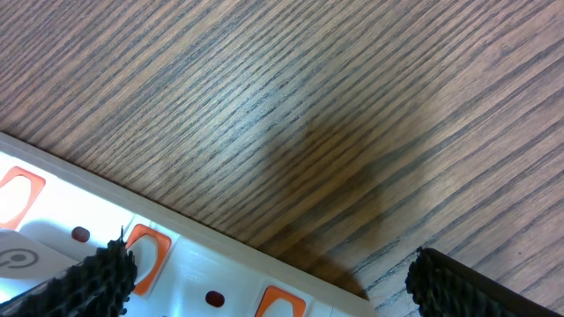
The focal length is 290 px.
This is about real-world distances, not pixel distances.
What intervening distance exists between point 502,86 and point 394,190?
5.8 centimetres

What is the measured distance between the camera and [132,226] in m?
0.10

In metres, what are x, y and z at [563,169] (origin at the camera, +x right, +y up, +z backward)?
(0.111, -0.005, -0.111)

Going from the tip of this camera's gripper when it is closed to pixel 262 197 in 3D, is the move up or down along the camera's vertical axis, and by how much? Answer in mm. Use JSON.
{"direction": "up", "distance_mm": 18}

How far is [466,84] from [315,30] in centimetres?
6.3

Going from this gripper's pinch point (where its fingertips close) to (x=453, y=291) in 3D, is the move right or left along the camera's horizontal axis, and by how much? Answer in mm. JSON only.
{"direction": "right", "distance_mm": 47}

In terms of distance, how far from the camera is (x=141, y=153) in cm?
12.4

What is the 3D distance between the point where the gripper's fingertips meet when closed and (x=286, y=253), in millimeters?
28

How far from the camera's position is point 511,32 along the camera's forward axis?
4.28 inches

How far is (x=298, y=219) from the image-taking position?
0.396ft

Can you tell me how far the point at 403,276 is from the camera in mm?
118

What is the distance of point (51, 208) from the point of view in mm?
105

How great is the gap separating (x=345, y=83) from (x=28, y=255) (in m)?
0.12

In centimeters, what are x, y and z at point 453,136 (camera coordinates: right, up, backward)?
(6.9, 0.9, -11.3)

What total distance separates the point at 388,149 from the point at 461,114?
3.1 centimetres

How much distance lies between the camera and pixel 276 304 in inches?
4.00

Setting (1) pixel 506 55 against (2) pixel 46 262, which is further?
(1) pixel 506 55

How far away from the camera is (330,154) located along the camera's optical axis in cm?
11.8

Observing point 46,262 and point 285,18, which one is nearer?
point 46,262

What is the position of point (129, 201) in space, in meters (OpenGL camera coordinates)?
(-0.060, -0.018, -0.115)

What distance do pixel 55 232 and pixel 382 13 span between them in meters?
0.15

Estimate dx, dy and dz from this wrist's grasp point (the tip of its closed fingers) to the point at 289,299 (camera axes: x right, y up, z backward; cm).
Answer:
(0.4, -1.6, -0.7)

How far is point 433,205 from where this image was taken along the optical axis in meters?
0.12

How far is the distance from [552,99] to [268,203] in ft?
0.39
